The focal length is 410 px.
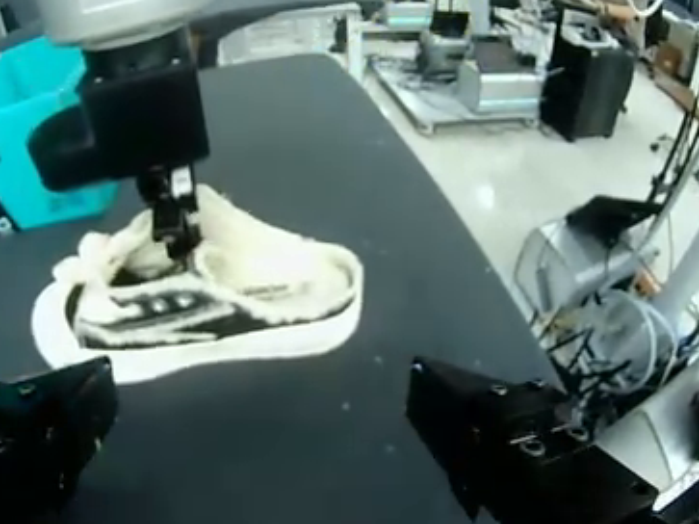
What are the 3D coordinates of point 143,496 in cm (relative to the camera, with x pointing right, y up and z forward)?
(-12.6, -16.0, 21.3)

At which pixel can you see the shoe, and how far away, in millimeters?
(212, 299), 243 millimeters

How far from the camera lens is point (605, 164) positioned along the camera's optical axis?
1.85m

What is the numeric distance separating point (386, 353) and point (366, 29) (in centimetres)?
321.6

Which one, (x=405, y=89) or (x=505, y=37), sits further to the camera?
(x=405, y=89)

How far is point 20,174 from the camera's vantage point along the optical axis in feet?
1.06

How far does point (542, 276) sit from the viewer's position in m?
1.04

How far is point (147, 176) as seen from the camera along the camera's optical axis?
203 millimetres

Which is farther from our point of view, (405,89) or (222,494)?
(405,89)

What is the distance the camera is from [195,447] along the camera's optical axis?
0.24m

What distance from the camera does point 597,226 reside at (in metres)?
0.99

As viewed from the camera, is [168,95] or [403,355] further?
[403,355]

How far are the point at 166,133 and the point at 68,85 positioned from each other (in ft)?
0.77

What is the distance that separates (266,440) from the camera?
0.25 meters

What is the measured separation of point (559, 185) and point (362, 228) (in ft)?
5.42

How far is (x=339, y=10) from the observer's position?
118.4cm

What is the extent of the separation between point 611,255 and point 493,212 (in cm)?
63.6

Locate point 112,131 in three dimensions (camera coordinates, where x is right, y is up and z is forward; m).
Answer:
(-0.119, 0.066, 0.174)
